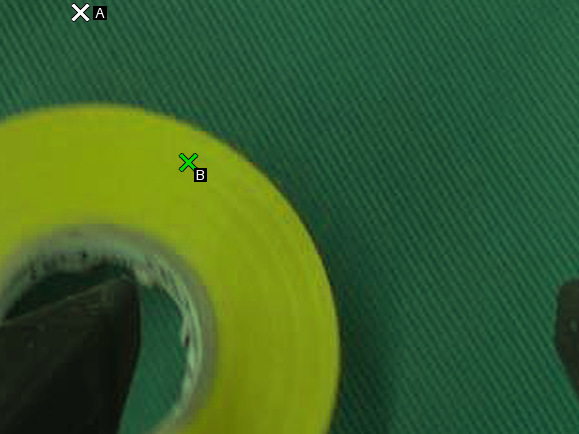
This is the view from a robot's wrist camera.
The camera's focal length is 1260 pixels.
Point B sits 19.7 cm from the camera.
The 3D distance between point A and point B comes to 4.2 cm.
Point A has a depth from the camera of 22.0 cm.
